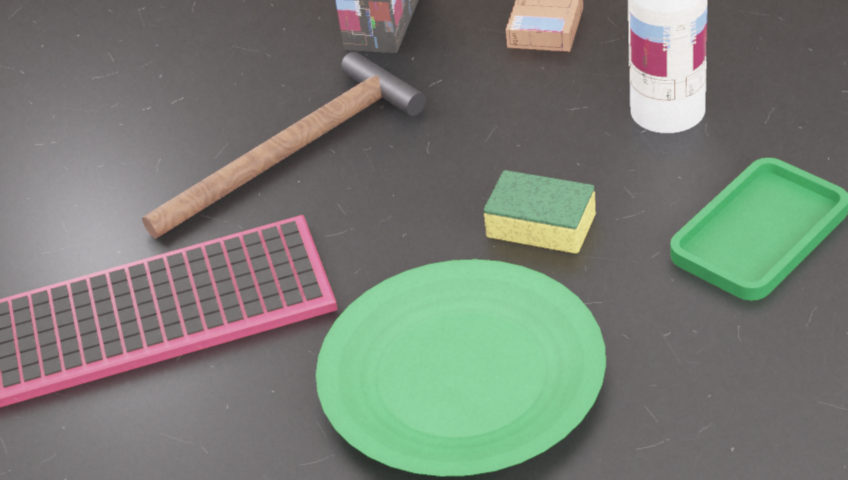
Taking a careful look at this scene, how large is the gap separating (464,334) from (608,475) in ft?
0.670

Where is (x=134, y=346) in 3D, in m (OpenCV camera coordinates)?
(-0.265, 0.098, 1.476)

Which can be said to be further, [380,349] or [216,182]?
[216,182]

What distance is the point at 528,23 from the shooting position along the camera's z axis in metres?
1.760

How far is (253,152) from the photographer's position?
164.9 centimetres

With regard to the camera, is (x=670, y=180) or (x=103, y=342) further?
(x=670, y=180)

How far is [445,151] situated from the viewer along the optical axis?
1658mm

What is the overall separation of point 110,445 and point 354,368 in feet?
0.735

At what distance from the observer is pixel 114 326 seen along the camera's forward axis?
150.1 centimetres

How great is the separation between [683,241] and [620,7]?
0.396m

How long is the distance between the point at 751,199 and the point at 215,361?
534mm

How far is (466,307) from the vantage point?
1.483 metres

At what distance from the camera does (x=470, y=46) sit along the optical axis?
1.784 m

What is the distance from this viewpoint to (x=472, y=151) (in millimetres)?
1653

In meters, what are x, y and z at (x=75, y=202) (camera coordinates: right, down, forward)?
(-0.359, -0.039, 1.660)

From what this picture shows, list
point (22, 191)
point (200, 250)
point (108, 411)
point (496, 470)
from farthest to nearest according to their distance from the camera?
1. point (22, 191)
2. point (200, 250)
3. point (108, 411)
4. point (496, 470)

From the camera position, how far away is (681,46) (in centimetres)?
156.9
